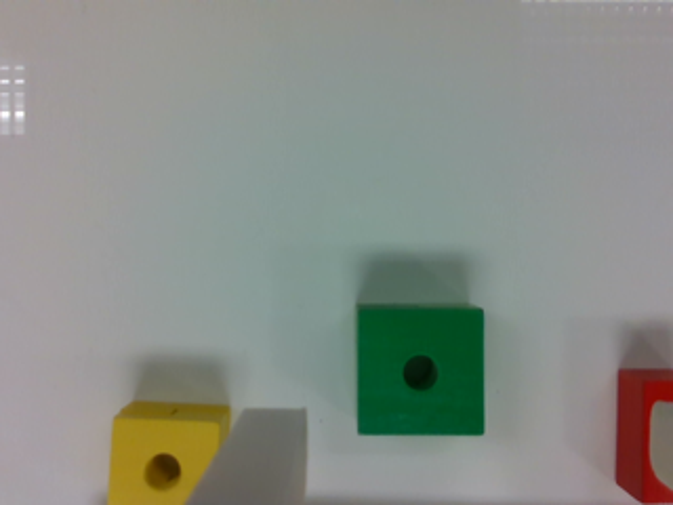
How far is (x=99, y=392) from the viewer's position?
328 millimetres

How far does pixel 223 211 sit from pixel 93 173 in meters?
0.068

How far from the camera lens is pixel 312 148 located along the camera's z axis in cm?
32.7

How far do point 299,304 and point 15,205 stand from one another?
151 millimetres

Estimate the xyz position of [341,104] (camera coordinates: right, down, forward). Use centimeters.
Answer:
(0.2, -7.4, 32.7)

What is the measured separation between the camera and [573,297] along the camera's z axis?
0.330m

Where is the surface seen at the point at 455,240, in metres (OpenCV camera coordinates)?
(0.060, -0.005, 0.329)

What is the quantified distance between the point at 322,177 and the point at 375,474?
154mm

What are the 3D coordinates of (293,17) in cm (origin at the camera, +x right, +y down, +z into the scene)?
(-2.2, -11.7, 32.6)

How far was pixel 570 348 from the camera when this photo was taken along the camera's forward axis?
0.330 meters

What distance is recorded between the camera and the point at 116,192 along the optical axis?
32.7 cm

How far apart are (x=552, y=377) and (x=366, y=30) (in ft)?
0.654

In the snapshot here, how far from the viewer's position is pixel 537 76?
328 millimetres

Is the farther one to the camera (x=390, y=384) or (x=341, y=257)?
(x=341, y=257)

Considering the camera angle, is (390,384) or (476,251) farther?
(476,251)

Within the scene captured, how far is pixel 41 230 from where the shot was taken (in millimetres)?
326

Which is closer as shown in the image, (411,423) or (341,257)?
(411,423)

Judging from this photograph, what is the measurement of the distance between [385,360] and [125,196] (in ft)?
0.505

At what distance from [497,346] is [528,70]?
5.53 inches

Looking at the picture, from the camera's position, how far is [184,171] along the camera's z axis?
0.327 metres

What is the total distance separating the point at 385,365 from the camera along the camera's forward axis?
0.302 meters
